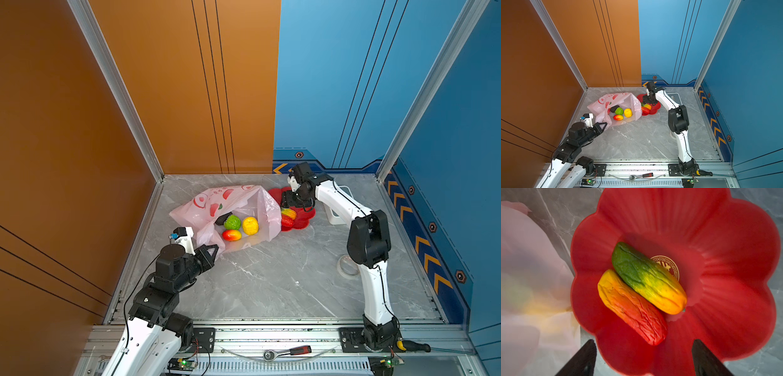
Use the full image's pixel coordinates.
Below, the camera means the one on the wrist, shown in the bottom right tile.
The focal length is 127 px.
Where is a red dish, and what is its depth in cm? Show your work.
Pixel: (733, 252)
Endpoints: (576, 276), (770, 276)
Span in pixels = 770 − 576 = 194 px
Real span ≈ 23.8 cm
Distance = focal length × real span ÷ span in pixels = 127 × 23.8 ÷ 194 = 15.6 cm
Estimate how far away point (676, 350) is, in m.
0.173
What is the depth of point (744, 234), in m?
0.134
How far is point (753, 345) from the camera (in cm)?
13.0
